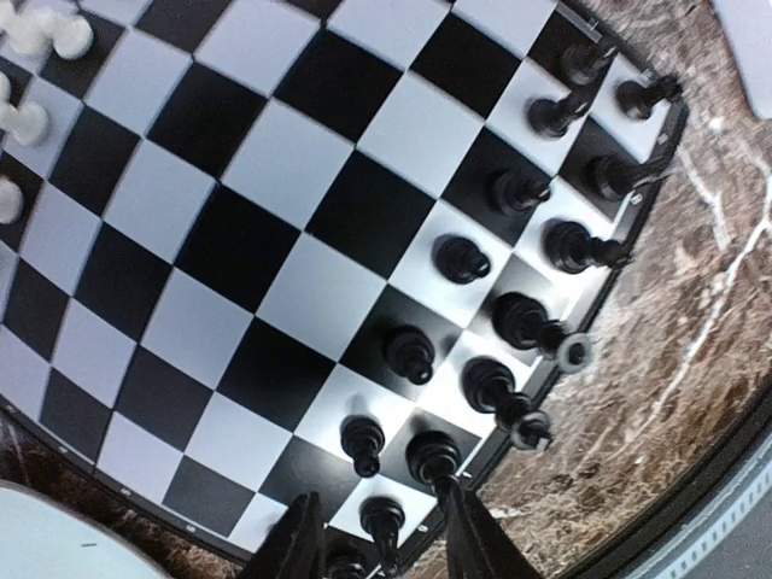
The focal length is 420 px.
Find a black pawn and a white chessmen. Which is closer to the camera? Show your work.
Black pawn: at (363, 439), depth ≈ 13.4 cm
White chessmen: at (60, 29), depth ≈ 10.0 cm
Comparison: 10.0 < 13.4
Closer to the camera: white chessmen
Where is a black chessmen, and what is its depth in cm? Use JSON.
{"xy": [572, 250], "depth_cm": 12.7}
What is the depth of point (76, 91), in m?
0.11
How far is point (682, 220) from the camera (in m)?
0.16
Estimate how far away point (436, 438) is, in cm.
14.4
